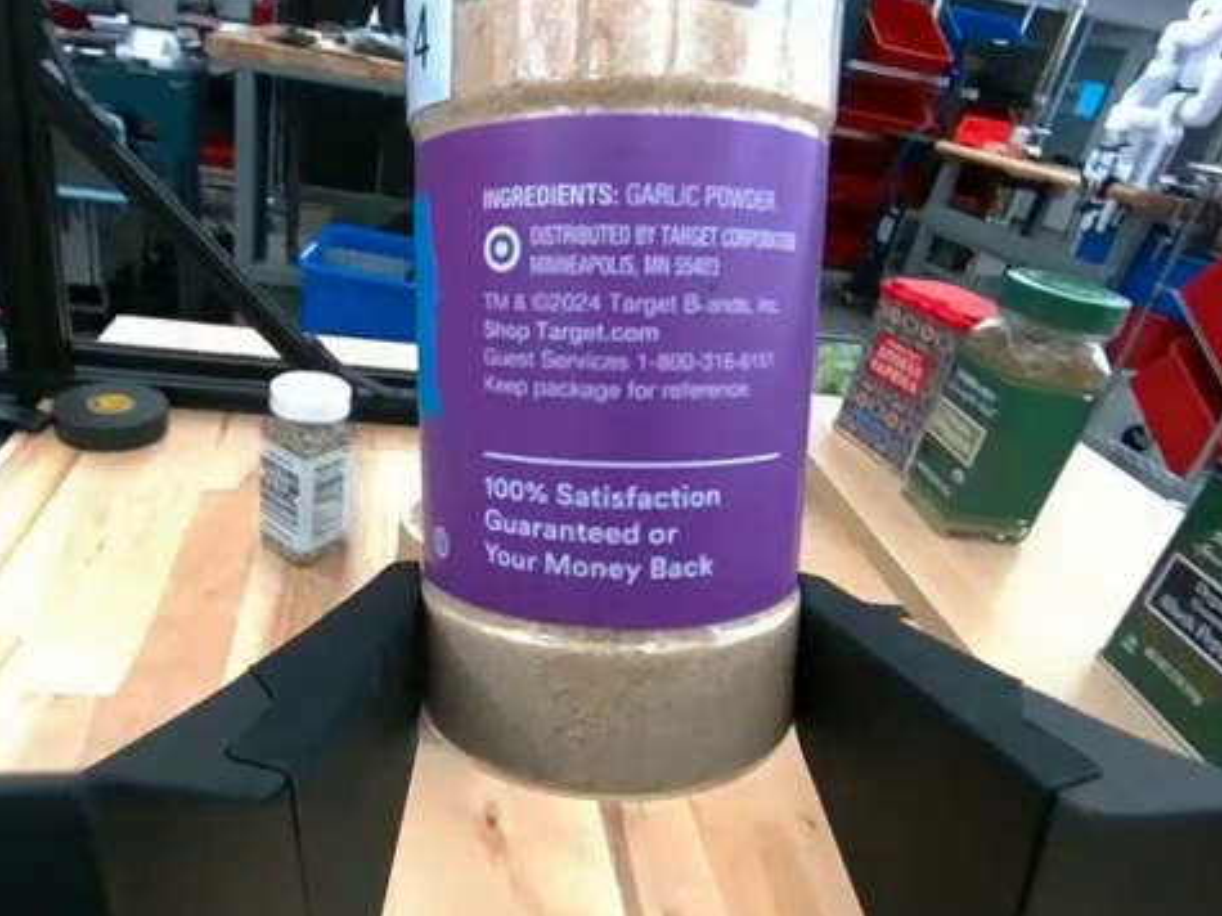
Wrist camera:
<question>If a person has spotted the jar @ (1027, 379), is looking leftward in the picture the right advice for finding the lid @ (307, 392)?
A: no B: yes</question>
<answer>B: yes</answer>
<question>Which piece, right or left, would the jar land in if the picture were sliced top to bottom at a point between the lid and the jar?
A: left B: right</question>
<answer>B: right</answer>
